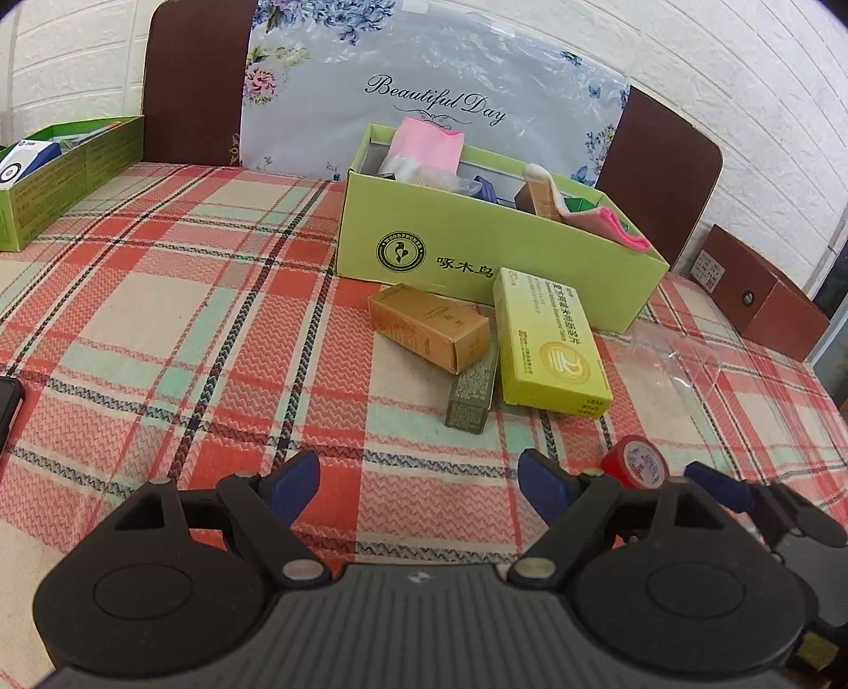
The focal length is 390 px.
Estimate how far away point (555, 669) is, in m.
0.036
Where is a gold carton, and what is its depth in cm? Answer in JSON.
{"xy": [430, 326], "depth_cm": 23.1}
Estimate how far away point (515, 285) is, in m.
0.283
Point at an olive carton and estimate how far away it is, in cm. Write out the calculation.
Position in the image: (472, 392)
Opposite edges: (457, 376), (493, 385)
Size in the image = sqrt((493 - 457)^2 + (385 - 376)^2) = 37 px
Physical size: about 2.2 cm
Distance = focal length * physical size / size in the image = 390 * 2.2 / 37 = 23.2 cm
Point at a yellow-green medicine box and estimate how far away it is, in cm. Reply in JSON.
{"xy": [549, 345], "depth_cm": 24.1}
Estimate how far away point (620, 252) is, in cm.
28.7
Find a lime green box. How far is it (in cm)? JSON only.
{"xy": [477, 255], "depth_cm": 29.3}
